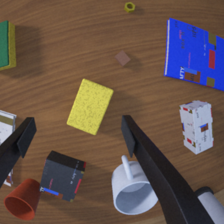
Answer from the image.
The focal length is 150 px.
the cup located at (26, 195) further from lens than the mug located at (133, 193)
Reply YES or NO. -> NO.
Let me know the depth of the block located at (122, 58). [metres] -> 0.268 metres.
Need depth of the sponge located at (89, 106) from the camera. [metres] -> 0.261 metres.
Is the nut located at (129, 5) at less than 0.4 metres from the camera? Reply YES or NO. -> YES.
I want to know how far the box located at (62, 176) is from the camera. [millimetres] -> 269 millimetres.
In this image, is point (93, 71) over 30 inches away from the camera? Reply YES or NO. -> NO.
